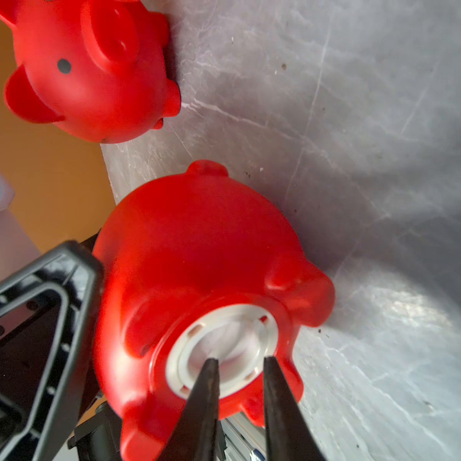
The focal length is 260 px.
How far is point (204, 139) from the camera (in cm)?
19.8
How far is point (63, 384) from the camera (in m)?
0.09
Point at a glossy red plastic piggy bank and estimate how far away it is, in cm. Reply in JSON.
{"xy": [214, 285], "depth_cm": 8.8}
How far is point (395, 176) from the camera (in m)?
0.09
